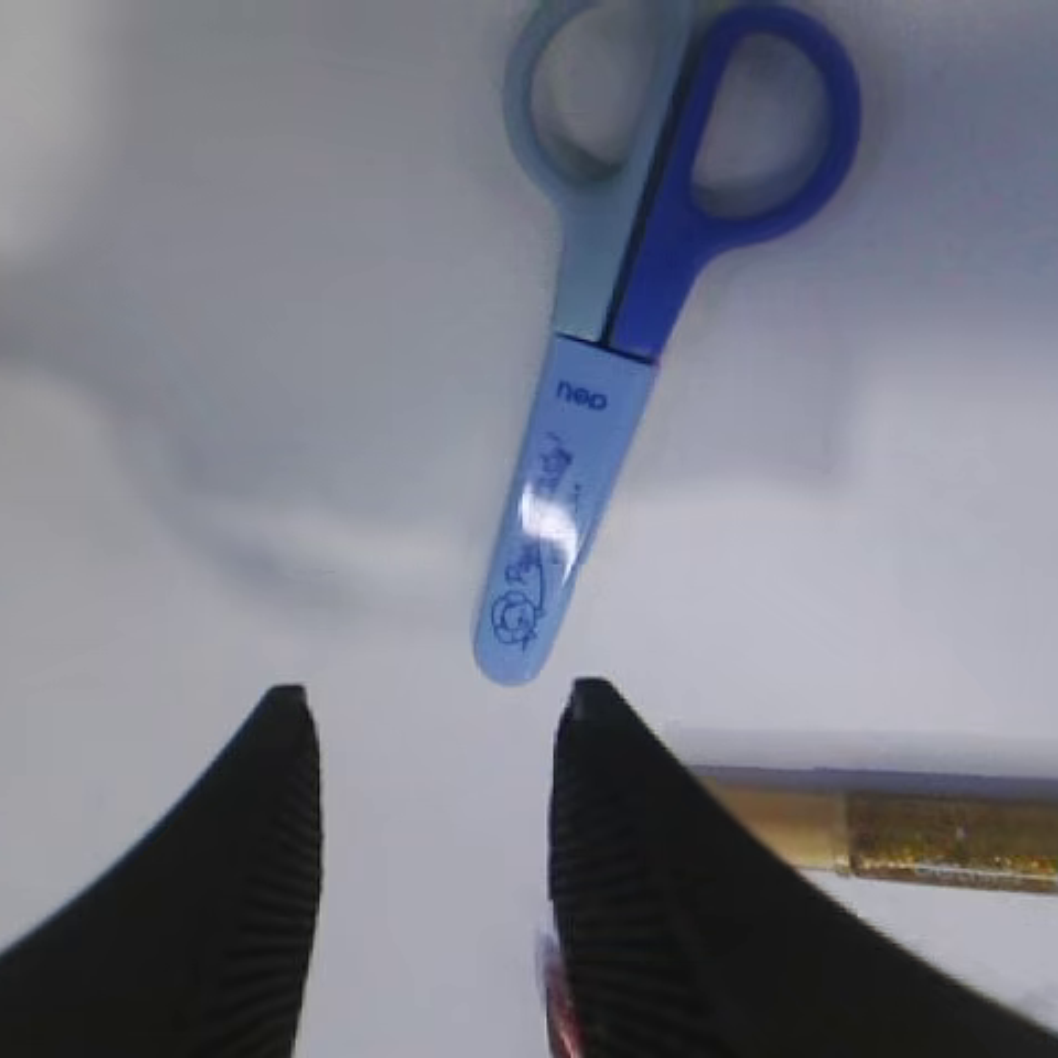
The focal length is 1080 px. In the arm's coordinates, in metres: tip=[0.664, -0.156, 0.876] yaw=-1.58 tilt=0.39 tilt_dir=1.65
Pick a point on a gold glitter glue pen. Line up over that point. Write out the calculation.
Gold glitter glue pen: pixel (970, 843)
Spot straight below the gripper: (588, 453)
Offset right in the picture ≈ 0.069 m
Offset up in the picture ≈ -0.053 m
Picture right, in the arm's axes = (cos(yaw), sin(yaw)) = (cos(-1.58), sin(-1.58)) = (-0.009, -1.000)
Picture up, in the arm's axes = (-sin(yaw), cos(yaw)) = (1.000, -0.009)
Move = offset right · picture right + offset up · picture up = 0.069 · (-0.009, -1.000) + (-0.053) · (1.000, -0.009) = (-0.054, -0.069) m
New position = tip + move = (0.664, -0.156) + (-0.054, -0.069) = (0.610, -0.225) m
Length of the move = √((-0.054)² + (-0.069)²) = 0.088 m
Lined up before moving (within 0.02 m)? 0.088 ≥ 0.02, so no
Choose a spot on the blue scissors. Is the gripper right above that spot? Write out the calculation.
Blue scissors: pixel (638, 232)
Spot straight below the gripper: (588, 453)
Offset right in the picture ≈ 0.004 m
Offset up in the picture ≈ 0.037 m
Picture right, in the arm's axes = (cos(yaw), sin(yaw)) = (cos(-1.58), sin(-1.58)) = (-0.009, -1.000)
Picture up, in the arm's axes = (-sin(yaw), cos(yaw)) = (1.000, -0.009)
Move = offset right · picture right + offset up · picture up = 0.004 · (-0.009, -1.000) + 0.037 · (1.000, -0.009) = (0.037, -0.004) m
New position = tip + move = (0.664, -0.156) + (0.037, -0.004) = (0.701, -0.160) m
Length of the move = √(0.037² + (-0.004)²) = 0.037 m
Lined up (within 0.02 m)? 0.037 ≥ 0.02, so no
